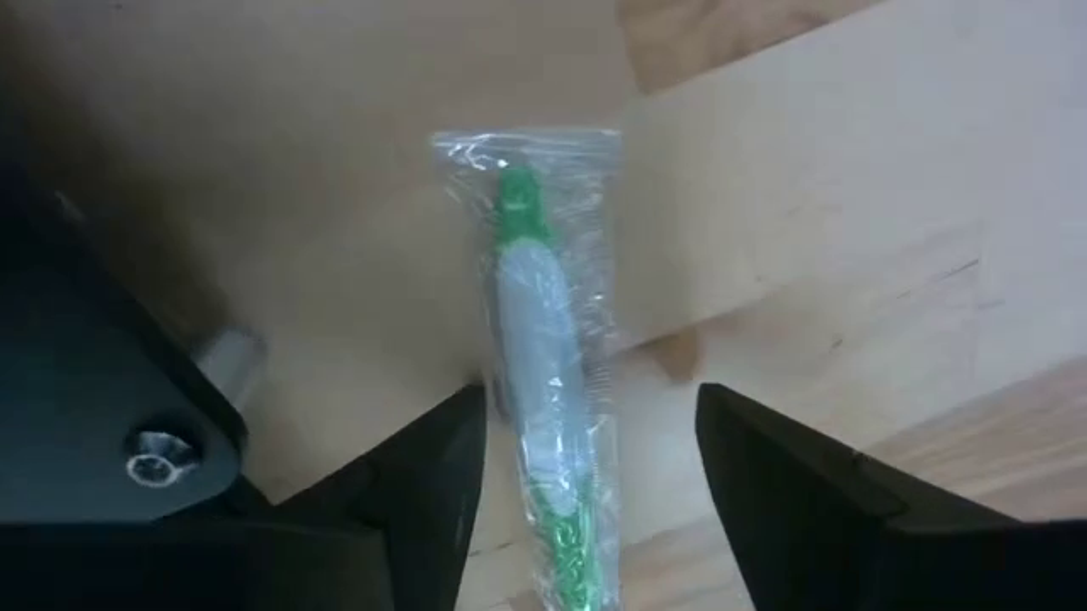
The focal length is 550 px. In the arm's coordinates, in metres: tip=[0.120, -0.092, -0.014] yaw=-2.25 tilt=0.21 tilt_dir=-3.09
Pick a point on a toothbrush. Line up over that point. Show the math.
Toothbrush: at (540, 350)
Spot straight below the gripper: (597, 406)
Offset right in the picture ≈ -0.012 m
Offset up in the picture ≈ 0.018 m
Picture right, in the arm's axes = (cos(yaw), sin(yaw)) = (cos(-2.25), sin(-2.25)) = (-0.628, -0.778)
Picture up, in the arm's axes = (-sin(yaw), cos(yaw)) = (0.778, -0.628)
Move = offset right · picture right + offset up · picture up = -0.012 · (-0.628, -0.778) + 0.018 · (0.778, -0.628) = (0.022, -0.002) m
New position = tip + move = (0.120, -0.092) + (0.022, -0.002) = (0.142, -0.094) m
Distance to move = √(0.022² + (-0.002)²) = 0.022 m
Lined up before moving (within 0.02 m)? 0.022 ≥ 0.02, so no
